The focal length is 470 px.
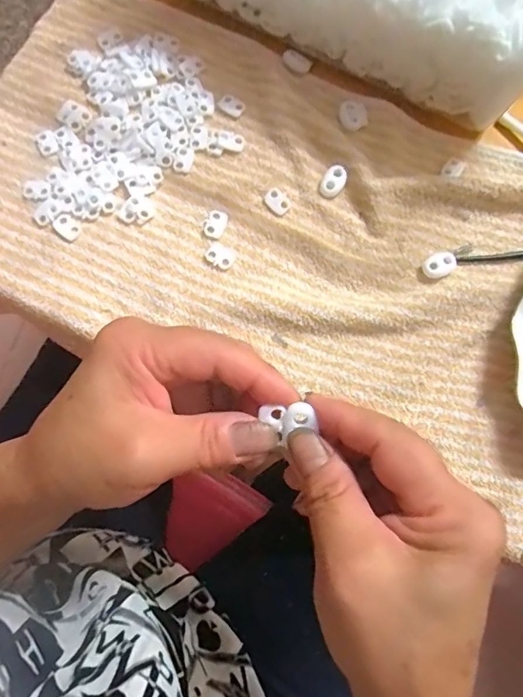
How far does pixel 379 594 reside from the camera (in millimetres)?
149

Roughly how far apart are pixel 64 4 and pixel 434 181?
31.2 centimetres

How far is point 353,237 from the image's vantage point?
31.7cm

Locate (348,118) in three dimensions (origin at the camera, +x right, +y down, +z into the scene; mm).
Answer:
(62, -164, 333)

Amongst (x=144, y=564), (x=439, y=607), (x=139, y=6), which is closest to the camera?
(x=439, y=607)

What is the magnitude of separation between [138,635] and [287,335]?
0.601 ft

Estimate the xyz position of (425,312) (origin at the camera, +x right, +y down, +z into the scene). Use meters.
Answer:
(0.106, -0.023, 0.301)

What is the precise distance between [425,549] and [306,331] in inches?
6.63

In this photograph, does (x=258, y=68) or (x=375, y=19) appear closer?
(x=375, y=19)

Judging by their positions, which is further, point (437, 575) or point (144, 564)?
point (144, 564)

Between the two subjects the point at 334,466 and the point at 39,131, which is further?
the point at 39,131

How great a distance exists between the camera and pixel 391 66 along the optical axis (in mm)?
314

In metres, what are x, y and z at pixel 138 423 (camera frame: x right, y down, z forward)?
(-0.046, 0.028, 0.176)

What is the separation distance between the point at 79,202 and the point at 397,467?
0.269 metres

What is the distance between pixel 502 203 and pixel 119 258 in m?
0.262

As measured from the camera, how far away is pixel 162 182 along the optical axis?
1.068ft

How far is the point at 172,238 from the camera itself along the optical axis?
1.042ft

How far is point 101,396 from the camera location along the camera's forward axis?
177 millimetres

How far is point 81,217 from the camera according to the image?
32.0cm

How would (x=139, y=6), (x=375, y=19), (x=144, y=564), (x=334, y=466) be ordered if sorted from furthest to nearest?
(x=139, y=6) → (x=144, y=564) → (x=375, y=19) → (x=334, y=466)

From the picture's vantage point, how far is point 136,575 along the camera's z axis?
0.319m

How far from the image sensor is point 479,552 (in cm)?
15.0

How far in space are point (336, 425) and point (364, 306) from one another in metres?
0.135
